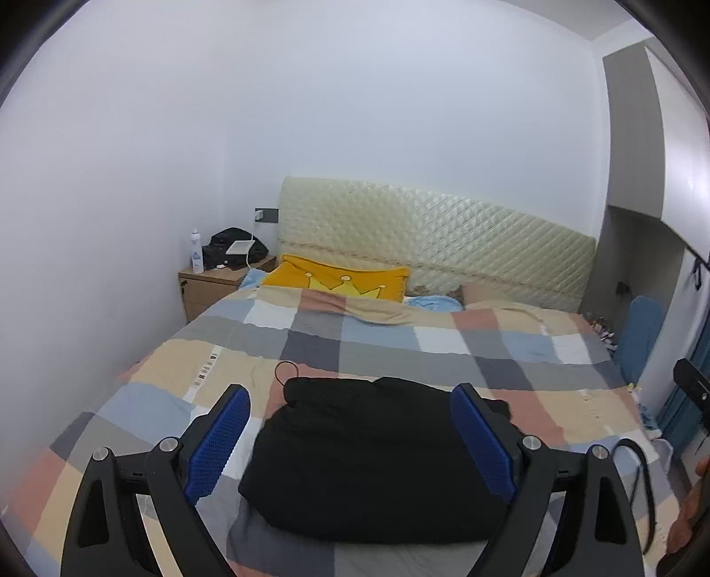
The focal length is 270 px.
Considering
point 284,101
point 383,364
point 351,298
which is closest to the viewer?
point 383,364

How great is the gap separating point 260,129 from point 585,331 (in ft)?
6.550

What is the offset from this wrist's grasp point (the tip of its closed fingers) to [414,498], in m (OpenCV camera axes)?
(0.088, 0.229, 0.180)

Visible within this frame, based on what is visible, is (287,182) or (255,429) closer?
(255,429)

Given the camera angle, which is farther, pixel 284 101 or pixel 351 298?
pixel 284 101

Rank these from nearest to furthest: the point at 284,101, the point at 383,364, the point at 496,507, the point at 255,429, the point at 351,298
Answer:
the point at 496,507
the point at 255,429
the point at 383,364
the point at 351,298
the point at 284,101

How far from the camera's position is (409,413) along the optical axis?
0.422 meters

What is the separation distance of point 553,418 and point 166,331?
5.645 feet

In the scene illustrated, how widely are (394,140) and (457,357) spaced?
1.065 meters

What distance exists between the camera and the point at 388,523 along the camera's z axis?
0.296 meters

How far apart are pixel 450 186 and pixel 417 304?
2.058 ft

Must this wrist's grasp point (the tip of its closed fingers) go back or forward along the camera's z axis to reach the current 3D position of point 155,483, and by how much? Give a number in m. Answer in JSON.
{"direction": "back", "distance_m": 0.081}

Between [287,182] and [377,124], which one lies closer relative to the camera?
[377,124]

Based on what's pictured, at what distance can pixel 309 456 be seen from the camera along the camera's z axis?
0.351m

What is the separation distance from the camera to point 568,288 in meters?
1.146

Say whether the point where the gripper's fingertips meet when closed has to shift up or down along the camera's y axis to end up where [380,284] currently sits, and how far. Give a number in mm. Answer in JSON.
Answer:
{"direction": "up", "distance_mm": 147}

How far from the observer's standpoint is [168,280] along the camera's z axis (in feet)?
3.903

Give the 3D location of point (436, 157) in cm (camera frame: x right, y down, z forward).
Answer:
(41.8, -75.9, 115.8)

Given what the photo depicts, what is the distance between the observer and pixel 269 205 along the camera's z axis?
1447 millimetres

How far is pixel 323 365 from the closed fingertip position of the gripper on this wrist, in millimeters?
649

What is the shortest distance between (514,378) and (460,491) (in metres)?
0.576

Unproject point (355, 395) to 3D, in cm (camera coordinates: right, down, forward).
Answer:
(0.5, 15.0, 46.7)

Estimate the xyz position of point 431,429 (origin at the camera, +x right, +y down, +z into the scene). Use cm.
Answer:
(12.6, 19.0, 39.4)

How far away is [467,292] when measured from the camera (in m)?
1.203

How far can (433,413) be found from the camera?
424 mm

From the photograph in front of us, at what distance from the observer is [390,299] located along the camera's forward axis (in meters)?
1.089

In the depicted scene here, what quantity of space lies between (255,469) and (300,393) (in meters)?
0.190
